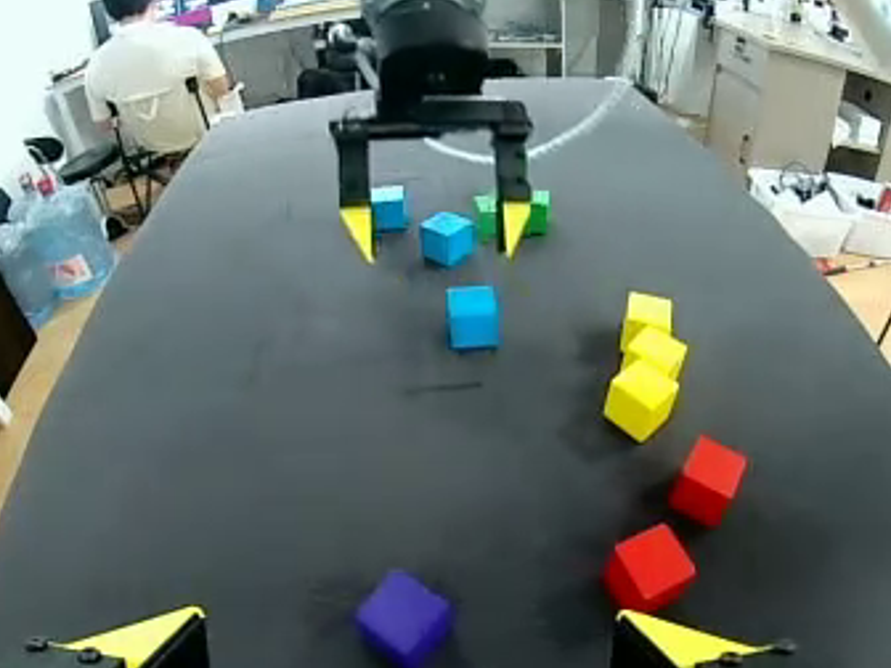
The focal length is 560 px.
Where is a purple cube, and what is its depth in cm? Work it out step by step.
Position in the image: (404, 616)
Edges: (377, 654), (429, 589)
Span in the image = √((429 − 377)² + (654 − 589)²) = 83 px
True span ≈ 3.6 cm
Depth = focal length × true span / span in the image = 560 × 3.6 / 83 = 24.3 cm
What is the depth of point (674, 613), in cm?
23.9
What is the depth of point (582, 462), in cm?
30.5
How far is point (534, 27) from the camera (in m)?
2.412
